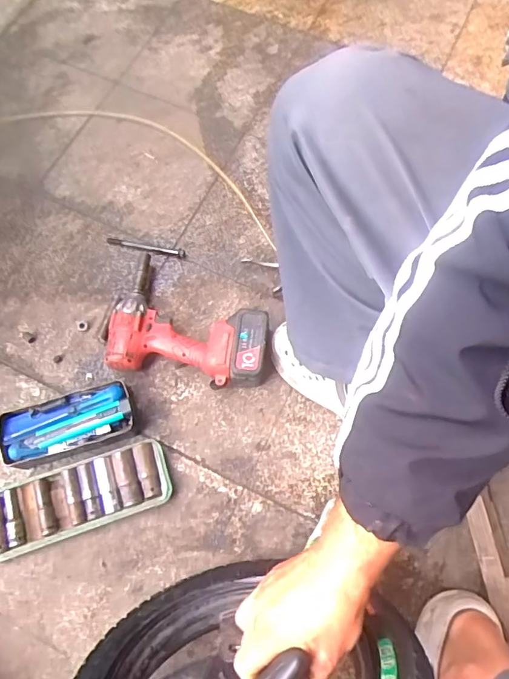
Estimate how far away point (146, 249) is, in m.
0.83
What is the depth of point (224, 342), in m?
0.72
